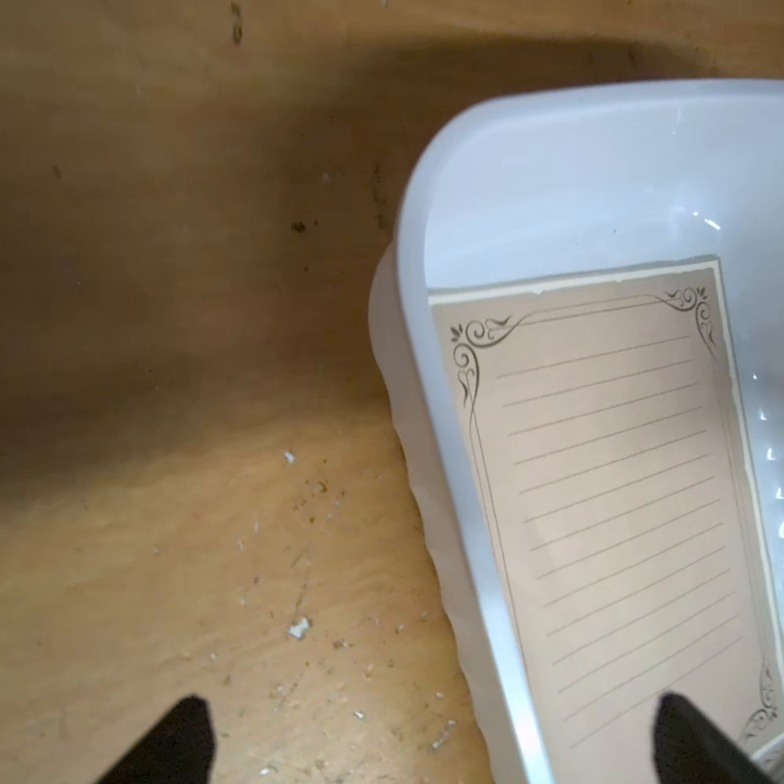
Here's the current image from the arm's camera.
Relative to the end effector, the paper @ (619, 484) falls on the right.
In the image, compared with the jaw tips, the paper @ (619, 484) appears higher.
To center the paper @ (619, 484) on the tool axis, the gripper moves 0.094m to the right and 0.049m down.
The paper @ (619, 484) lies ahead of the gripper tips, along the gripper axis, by 0.146m.
